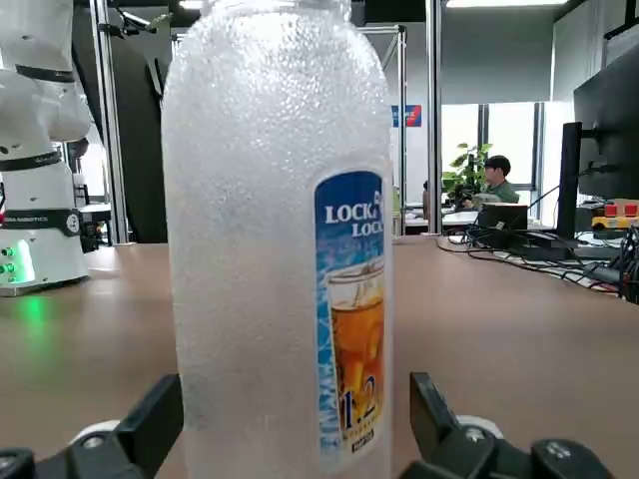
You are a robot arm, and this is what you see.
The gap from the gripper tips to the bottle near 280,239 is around 6.5 centimetres.
